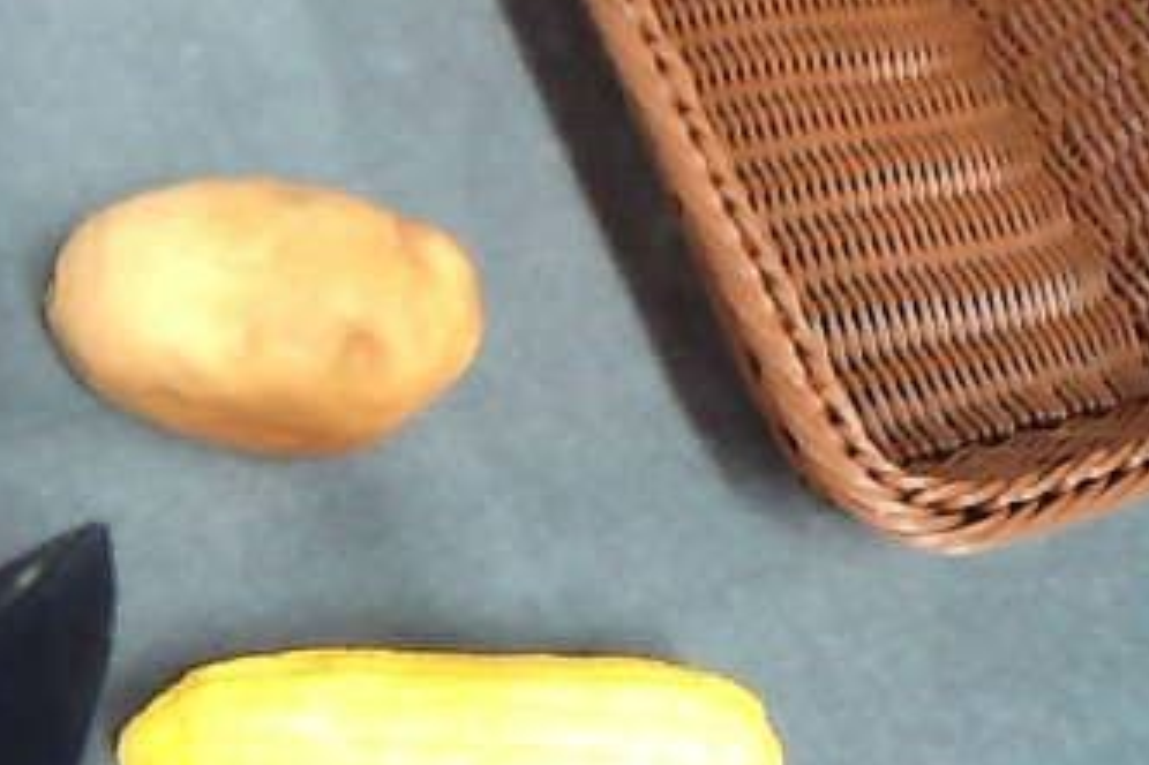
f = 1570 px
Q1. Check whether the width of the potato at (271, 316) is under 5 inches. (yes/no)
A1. Yes

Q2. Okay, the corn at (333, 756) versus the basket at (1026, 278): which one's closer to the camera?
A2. corn

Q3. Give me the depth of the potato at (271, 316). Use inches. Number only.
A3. 13.0

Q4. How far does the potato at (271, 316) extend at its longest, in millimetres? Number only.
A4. 91

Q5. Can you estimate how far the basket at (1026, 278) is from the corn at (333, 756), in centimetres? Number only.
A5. 26.0

